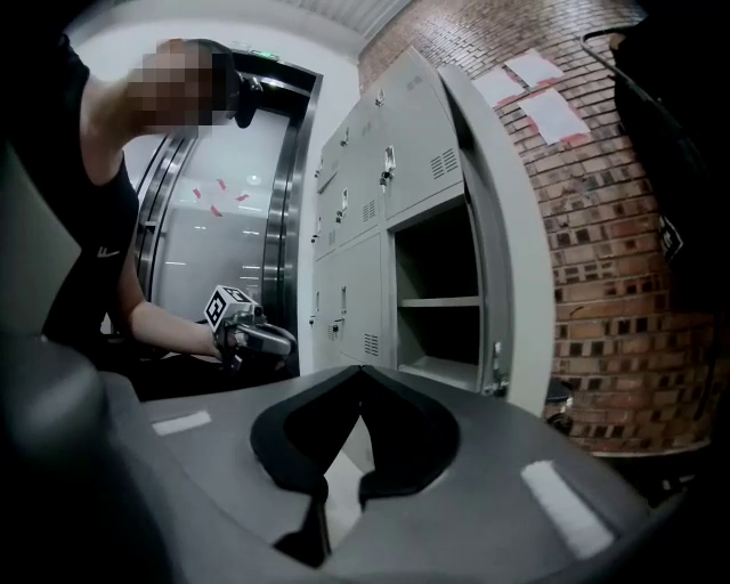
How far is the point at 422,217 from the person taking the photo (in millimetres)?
420

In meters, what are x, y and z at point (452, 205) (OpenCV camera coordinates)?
(0.204, -0.194, 0.359)

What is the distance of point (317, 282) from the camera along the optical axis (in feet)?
3.002

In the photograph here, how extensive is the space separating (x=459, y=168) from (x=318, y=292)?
801 millimetres

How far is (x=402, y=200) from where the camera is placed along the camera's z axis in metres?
0.465

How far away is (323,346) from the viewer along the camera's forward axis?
0.828m

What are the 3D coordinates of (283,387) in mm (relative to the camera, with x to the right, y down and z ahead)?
(-39, 47, 70)

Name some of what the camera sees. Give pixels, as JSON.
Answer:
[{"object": "door", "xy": [507, 229]}, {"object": "brick wall", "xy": [617, 261]}]

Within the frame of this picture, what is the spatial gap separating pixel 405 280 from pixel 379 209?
252 millimetres

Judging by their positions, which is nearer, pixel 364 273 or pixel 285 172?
pixel 364 273

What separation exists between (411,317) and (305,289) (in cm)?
67.1

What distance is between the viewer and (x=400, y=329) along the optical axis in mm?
474

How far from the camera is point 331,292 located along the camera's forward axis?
78.3 centimetres

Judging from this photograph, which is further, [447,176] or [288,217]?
[288,217]

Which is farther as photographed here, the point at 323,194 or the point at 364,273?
the point at 323,194

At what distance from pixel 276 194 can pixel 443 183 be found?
3.706 feet

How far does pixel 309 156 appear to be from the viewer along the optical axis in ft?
3.473

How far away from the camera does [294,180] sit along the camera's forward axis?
0.999m
